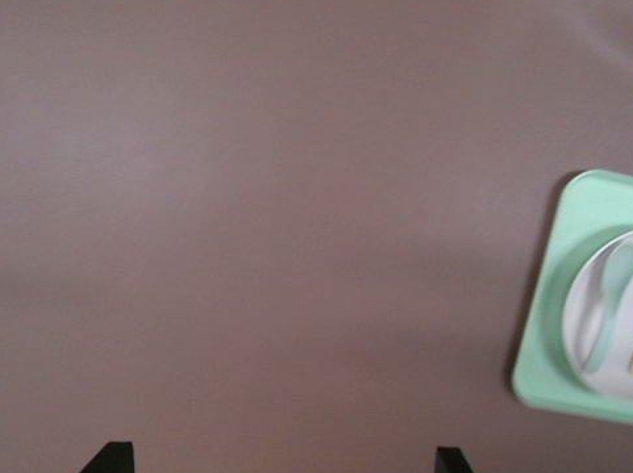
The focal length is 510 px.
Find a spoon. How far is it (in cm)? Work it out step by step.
Pixel: (621, 263)
Endpoints: (584, 369), (628, 243)
Span in the image = √((628 − 584)² + (369 − 243)²) = 133 px
Actual span ≈ 14.4 cm
Distance = focal length × actual span ÷ span in the image = 510 × 14.4 ÷ 133 = 55.2 cm
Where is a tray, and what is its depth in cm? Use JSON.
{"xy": [604, 204], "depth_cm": 54.7}
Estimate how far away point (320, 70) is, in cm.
51.5
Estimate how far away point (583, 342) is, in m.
0.555
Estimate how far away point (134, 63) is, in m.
0.504
